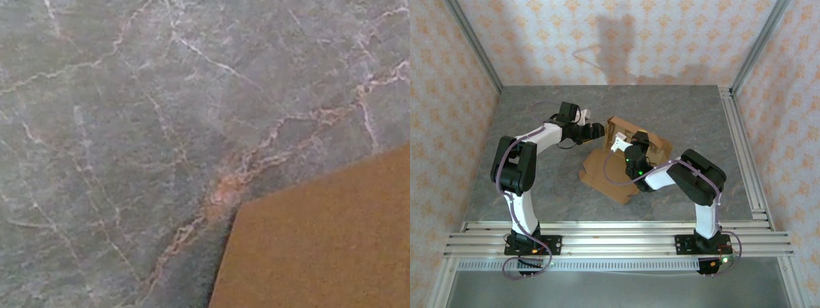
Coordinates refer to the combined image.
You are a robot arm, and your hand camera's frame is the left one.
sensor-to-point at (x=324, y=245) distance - 12.8 cm
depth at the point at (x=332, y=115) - 18.5 cm
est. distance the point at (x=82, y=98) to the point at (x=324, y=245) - 6.5 cm
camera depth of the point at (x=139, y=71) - 15.0 cm
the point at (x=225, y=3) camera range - 16.3 cm
